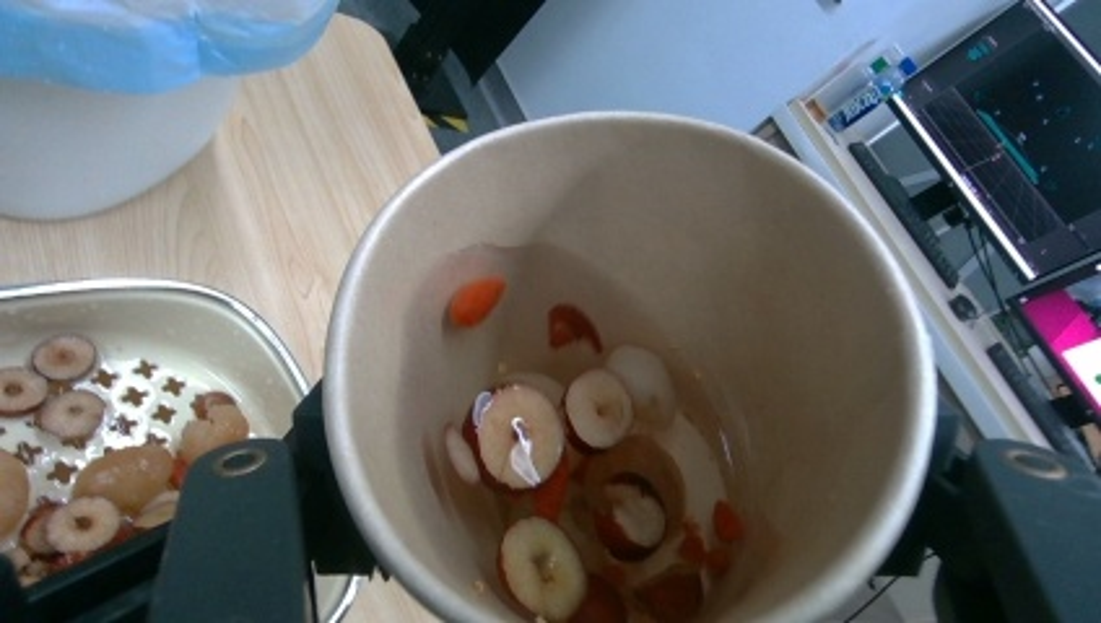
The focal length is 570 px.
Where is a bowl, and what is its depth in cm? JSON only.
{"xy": [645, 221], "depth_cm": 10.9}
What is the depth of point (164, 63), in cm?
22.4
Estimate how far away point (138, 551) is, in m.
0.064
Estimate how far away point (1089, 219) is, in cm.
129.7
